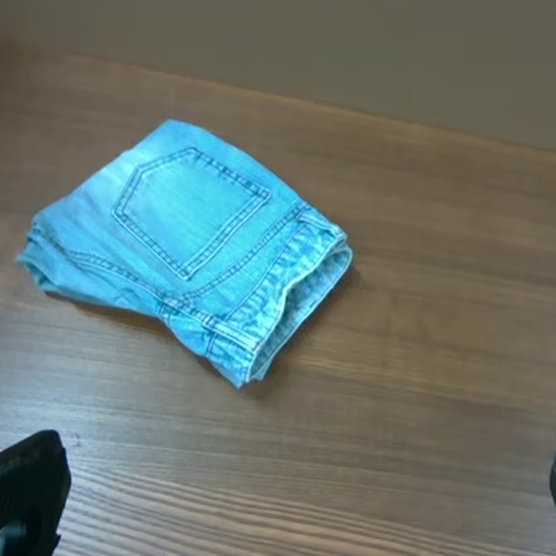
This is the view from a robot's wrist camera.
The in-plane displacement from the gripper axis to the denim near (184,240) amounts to 12.9 centimetres left and 11.1 centimetres down.
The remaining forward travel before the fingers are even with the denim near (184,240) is 39.1 centimetres.
